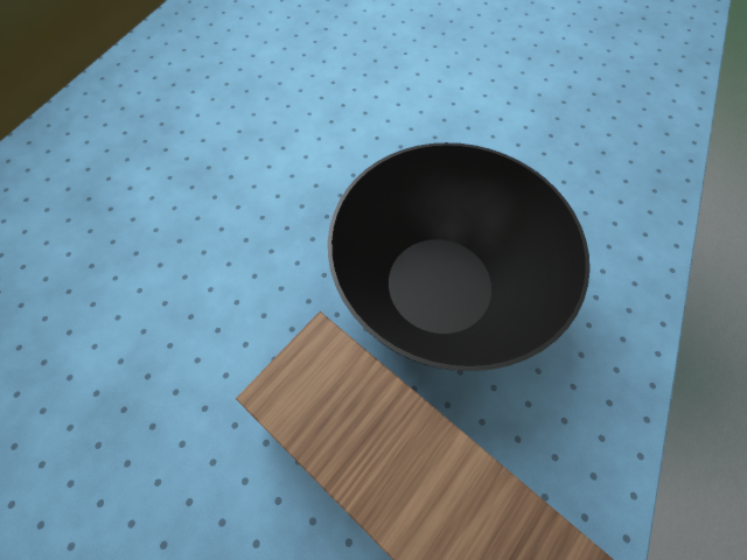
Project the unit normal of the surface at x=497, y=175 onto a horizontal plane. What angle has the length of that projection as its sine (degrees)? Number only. 70
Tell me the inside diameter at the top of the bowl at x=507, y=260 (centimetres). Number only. 15
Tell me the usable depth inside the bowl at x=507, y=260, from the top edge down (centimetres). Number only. 7
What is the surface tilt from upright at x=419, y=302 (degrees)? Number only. 90
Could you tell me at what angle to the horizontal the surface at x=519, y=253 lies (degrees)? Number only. 56
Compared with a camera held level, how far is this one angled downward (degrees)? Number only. 66
